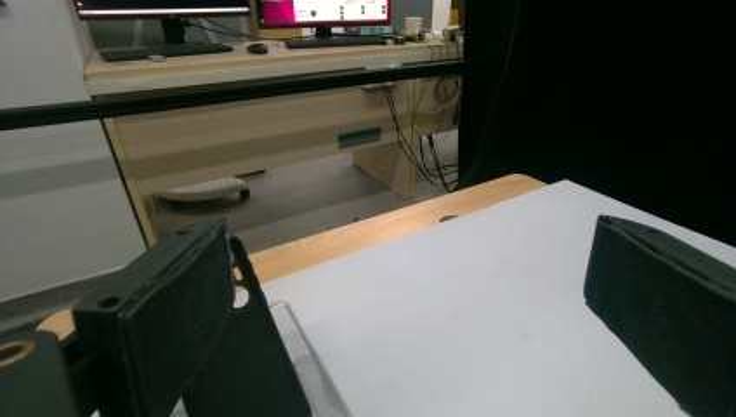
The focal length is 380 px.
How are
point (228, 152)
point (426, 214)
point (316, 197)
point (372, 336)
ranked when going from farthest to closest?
point (316, 197) > point (228, 152) > point (426, 214) > point (372, 336)

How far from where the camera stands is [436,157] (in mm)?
1986

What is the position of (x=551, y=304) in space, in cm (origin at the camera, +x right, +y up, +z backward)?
(20.1, -10.7, -41.4)

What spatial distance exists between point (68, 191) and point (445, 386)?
52.61 inches

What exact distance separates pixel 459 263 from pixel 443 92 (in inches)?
56.73

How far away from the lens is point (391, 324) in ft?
1.291

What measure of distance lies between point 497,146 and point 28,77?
157.9 cm

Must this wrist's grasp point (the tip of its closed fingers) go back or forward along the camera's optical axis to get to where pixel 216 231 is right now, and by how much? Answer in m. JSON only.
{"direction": "back", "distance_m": 0.029}

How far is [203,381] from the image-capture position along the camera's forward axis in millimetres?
276

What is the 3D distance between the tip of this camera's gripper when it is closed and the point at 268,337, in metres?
0.228

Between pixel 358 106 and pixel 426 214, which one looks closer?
pixel 426 214

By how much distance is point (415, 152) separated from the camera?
186.5cm

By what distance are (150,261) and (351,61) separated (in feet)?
4.956

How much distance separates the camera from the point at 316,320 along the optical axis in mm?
398

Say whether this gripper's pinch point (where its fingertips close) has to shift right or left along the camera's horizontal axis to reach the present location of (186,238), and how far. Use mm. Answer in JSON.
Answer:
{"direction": "left", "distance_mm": 48}

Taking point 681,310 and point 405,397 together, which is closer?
point 681,310

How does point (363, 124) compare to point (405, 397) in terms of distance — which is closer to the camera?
point (405, 397)

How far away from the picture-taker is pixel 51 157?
111.6 centimetres

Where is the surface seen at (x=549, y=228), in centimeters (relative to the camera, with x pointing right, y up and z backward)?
(26.3, -3.0, -54.8)

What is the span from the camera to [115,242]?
51.73 inches

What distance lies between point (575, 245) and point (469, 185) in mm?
1225

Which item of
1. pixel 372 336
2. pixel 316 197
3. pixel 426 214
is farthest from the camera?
pixel 316 197

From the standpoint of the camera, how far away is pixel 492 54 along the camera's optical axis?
4.695 ft

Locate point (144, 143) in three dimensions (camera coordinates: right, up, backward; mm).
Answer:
(-753, 217, -1256)

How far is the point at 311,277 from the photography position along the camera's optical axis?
18.08 inches

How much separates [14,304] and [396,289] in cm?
144.8

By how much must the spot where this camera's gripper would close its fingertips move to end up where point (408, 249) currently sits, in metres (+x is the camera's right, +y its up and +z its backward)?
(0.044, -0.048, -0.393)
